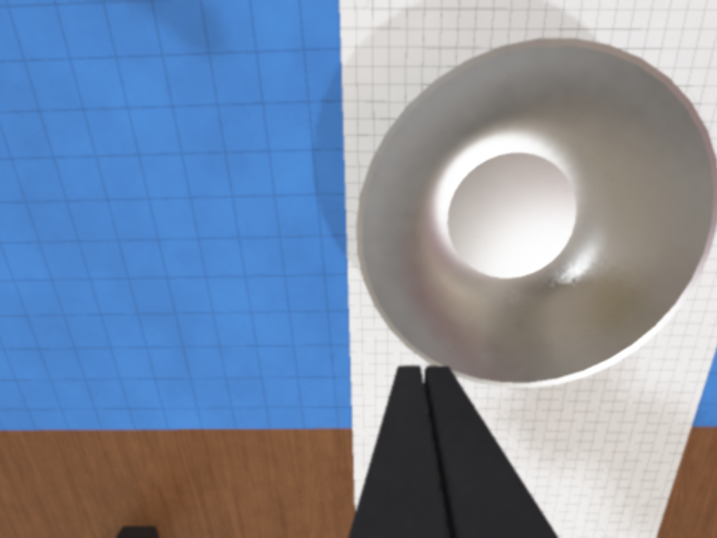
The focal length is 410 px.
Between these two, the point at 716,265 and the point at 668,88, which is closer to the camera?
the point at 668,88

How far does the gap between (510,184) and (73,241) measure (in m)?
0.28

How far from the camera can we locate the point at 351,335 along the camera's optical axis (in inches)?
11.42

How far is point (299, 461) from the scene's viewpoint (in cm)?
150.4

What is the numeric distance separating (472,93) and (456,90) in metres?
0.01

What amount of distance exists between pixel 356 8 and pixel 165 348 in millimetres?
257

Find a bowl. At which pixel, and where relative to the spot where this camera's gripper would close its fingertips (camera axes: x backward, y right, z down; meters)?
[538,212], offset (-0.142, 0.094, -0.063)

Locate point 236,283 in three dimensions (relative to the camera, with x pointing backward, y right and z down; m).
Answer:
(-0.288, -0.081, 0.010)

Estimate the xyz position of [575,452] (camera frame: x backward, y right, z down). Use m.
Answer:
(-0.306, 0.168, 0.141)

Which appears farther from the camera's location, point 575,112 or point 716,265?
point 716,265

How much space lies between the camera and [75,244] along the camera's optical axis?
0.29 m

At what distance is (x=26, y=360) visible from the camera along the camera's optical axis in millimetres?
327

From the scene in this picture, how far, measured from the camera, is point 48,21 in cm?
24.4

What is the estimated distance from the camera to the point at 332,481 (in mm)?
1525

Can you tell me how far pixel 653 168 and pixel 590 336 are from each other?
0.326 feet

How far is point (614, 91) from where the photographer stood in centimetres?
19.1

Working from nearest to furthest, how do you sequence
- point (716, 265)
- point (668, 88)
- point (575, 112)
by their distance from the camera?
point (668, 88), point (575, 112), point (716, 265)

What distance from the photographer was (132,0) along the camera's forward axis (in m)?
0.23
